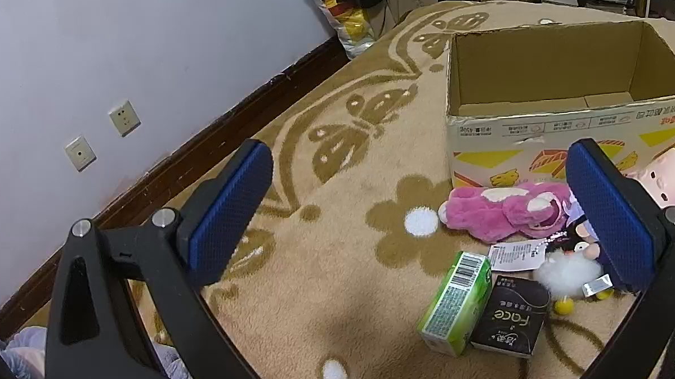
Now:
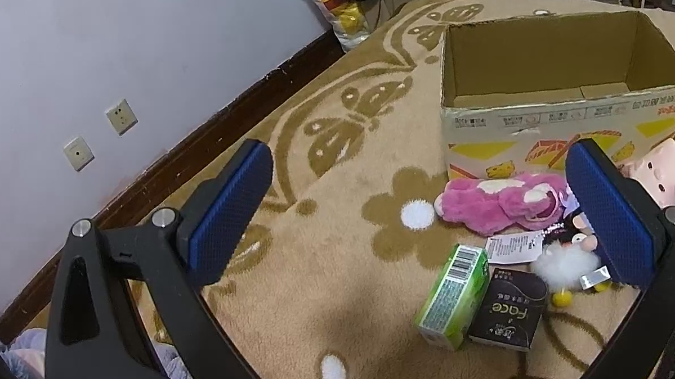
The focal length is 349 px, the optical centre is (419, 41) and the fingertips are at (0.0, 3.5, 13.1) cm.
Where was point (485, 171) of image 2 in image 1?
[489, 180]
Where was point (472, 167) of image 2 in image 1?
[476, 175]
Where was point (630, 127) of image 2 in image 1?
[634, 136]
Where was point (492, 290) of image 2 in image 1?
[495, 297]
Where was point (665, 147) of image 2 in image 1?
[668, 156]
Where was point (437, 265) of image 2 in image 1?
[440, 272]
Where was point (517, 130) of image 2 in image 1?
[521, 139]
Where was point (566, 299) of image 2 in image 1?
[568, 307]
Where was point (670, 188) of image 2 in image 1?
[672, 198]
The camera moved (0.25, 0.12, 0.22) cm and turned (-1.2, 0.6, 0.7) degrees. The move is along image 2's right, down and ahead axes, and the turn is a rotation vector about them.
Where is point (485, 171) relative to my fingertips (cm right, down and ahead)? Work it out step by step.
In image 1: (489, 180)
Lens distortion: small
Corrected for the turn = (489, 180) rotated by (1.2, -0.6, -0.7) degrees = (486, 170)
Shift in x = 486 - 485 = 1 px, too small to triangulate
Depth by eye ~ 30.9 cm
Right of the camera ~ 6.2 cm
Down from the camera ~ 12.4 cm
From the fingertips = (right, down, depth) - fingertips = (6.2, 12.4, 30.9) - (0.0, 3.5, 13.1) = (6.2, 8.9, 17.8) cm
Between the fingers? no
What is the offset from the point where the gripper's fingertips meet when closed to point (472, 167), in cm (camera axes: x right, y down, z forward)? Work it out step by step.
In image 1: (476, 175)
Lens distortion: small
Corrected for the turn = (476, 175) rotated by (1.2, -0.6, -0.7) degrees = (473, 166)
Shift in x = 473 - 472 = 1 px, too small to triangulate
Depth by eye ~ 30.7 cm
Right of the camera ~ 4.9 cm
Down from the camera ~ 11.8 cm
From the fingertips = (right, down, depth) - fingertips = (4.9, 11.8, 30.7) - (0.0, 3.5, 13.1) = (4.9, 8.3, 17.6) cm
Between the fingers? no
